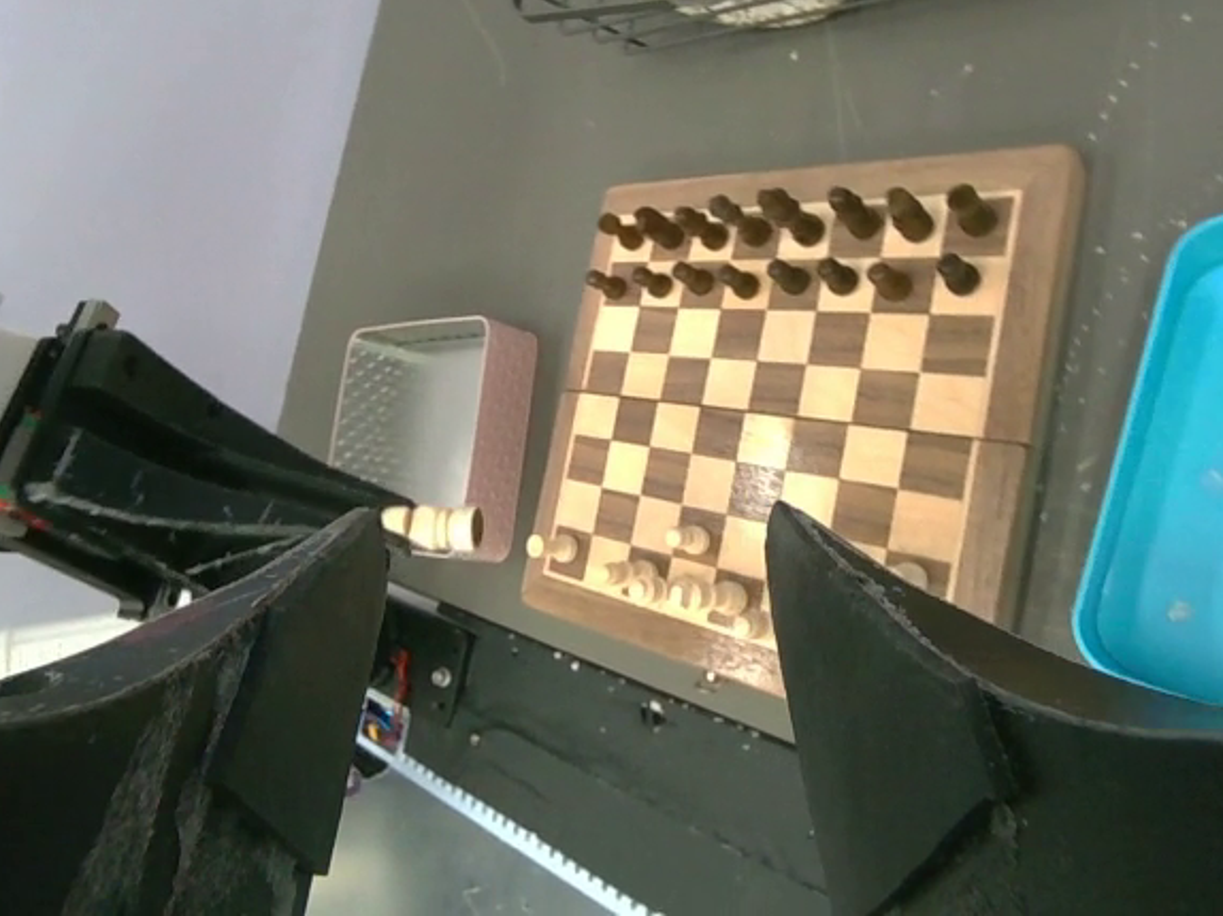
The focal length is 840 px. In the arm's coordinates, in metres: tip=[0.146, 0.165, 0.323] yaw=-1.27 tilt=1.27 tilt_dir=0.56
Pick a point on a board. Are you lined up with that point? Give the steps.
Board: pixel (889, 416)
Spot straight below the gripper: (1020, 616)
Error right in the image: about -0.041 m
Error up in the image: about 0.098 m
Image right, in the arm's axes = (cos(yaw), sin(yaw)) = (cos(-1.27), sin(-1.27)) = (0.296, -0.955)
Image up, in the arm's axes = (-sin(yaw), cos(yaw)) = (0.955, 0.296)
Move = error right * image right + error up * image up = -0.041 * (0.296, -0.955) + 0.098 * (0.955, 0.296) = (0.081, 0.068) m
Target = tip + move = (0.146, 0.165) + (0.081, 0.068) = (0.227, 0.233) m
Distance to move = sqrt(0.081^2 + 0.068^2) = 0.106 m
Lined up (within 0.02 m)? 0.106 >= 0.02, so no
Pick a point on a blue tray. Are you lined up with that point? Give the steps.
Blue tray: pixel (1179, 597)
Spot straight below the gripper: (1020, 616)
Error right in the image: about 0.062 m
Error up in the image: about 0.005 m
Image right, in the arm's axes = (cos(yaw), sin(yaw)) = (cos(-1.27), sin(-1.27)) = (0.296, -0.955)
Image up, in the arm's axes = (-sin(yaw), cos(yaw)) = (0.955, 0.296)
Move = error right * image right + error up * image up = 0.062 * (0.296, -0.955) + 0.005 * (0.955, 0.296) = (0.023, -0.058) m
Target = tip + move = (0.146, 0.165) + (0.023, -0.058) = (0.169, 0.107) m
Distance to move = sqrt(0.023^2 + (-0.058)^2) = 0.062 m
Lined up (within 0.02 m)? 0.062 >= 0.02, so no
